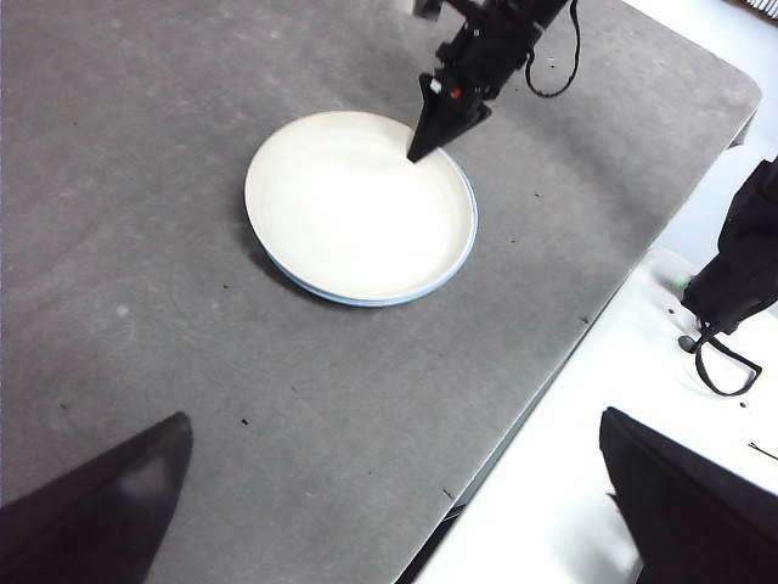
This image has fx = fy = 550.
Q1. Is the robot's tool lined up with the white plate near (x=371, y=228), allowing 0.044 m of error?
Options: No | Yes
A1. No

Q2. After a 0.8 m push forward along its pointing axis, is the end effector still shy of the white plate?
Options: No | Yes
A2. No

